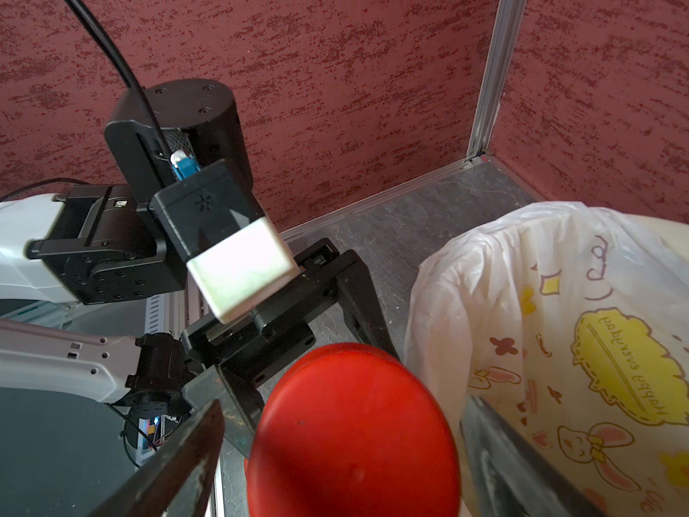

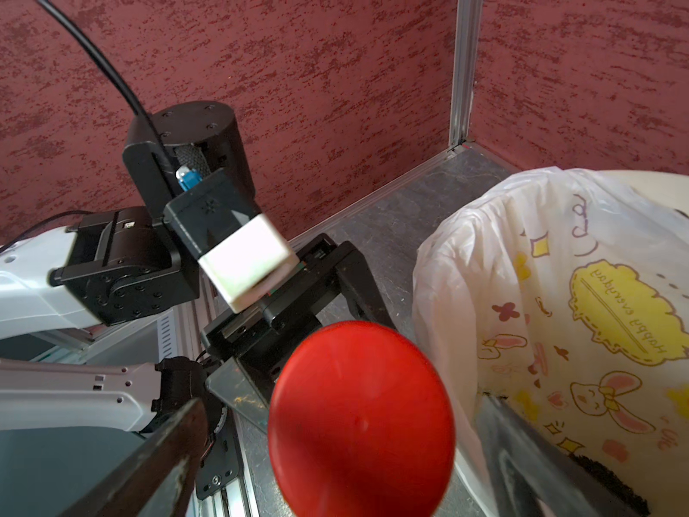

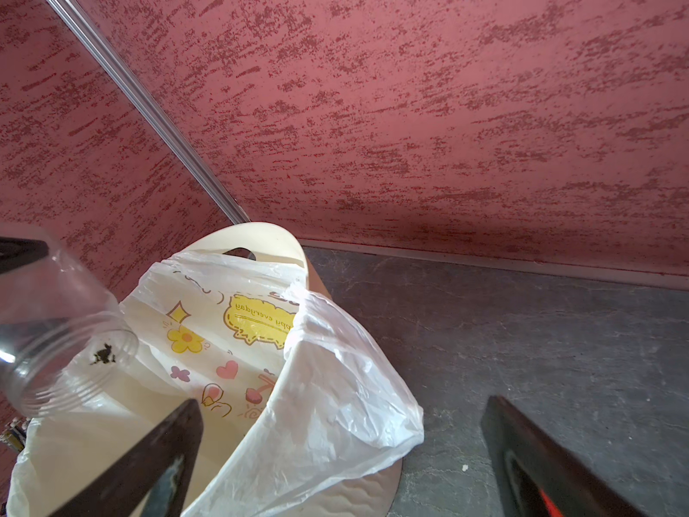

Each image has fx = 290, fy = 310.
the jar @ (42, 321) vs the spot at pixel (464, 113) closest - the jar @ (42, 321)
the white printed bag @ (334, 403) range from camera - 187 mm
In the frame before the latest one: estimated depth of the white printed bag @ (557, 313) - 280 mm
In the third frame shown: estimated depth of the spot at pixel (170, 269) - 326 mm
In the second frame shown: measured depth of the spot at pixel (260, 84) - 493 mm
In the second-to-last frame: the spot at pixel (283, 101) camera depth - 529 mm
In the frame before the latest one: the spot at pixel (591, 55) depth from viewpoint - 446 mm
